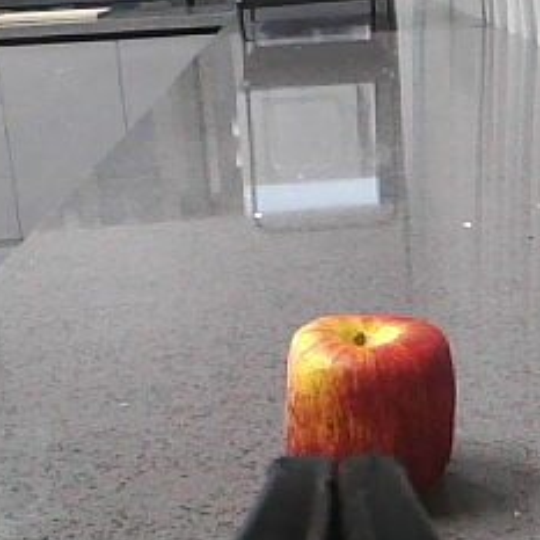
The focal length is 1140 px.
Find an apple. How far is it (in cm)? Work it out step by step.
Position in the image: (371, 383)
Edges: (285, 394), (452, 404)
Apparent span = √((452 − 285)² + (404 − 394)²) = 167 px
True span ≈ 6.2 cm
Depth = focal length × true span ÷ apparent span = 1140 × 6.2 ÷ 167 = 42.3 cm
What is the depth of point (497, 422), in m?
0.501
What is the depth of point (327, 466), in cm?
11.8
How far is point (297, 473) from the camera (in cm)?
11.5
